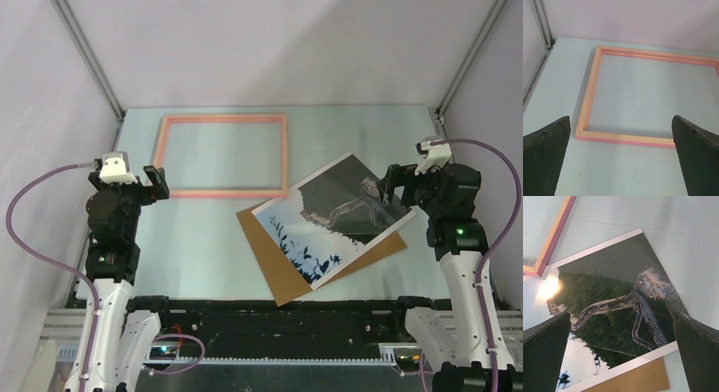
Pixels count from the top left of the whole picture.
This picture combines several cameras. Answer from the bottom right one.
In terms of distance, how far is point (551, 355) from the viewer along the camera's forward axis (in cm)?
10.9

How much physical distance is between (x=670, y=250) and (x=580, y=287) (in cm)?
23.1

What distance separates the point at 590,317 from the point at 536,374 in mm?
292

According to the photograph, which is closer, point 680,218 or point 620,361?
point 620,361

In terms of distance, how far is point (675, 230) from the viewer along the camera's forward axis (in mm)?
436

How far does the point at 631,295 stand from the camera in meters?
0.39

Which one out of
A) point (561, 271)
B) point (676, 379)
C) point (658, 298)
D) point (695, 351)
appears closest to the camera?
point (695, 351)

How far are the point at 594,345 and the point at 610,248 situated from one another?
23.3 cm

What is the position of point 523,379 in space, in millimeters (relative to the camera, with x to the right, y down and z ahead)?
(-44, 39, 79)

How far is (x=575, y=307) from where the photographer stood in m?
0.39

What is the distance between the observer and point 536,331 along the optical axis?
9.7cm

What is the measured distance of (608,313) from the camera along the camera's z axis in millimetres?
381

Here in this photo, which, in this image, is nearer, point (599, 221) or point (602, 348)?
point (602, 348)

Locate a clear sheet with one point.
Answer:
[610, 261]

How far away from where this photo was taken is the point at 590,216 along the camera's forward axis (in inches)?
18.69

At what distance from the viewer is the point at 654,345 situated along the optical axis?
35.1cm

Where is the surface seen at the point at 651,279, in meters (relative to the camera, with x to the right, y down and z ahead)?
(0.070, -0.034, 0.398)

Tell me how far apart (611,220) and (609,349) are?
32.6 centimetres
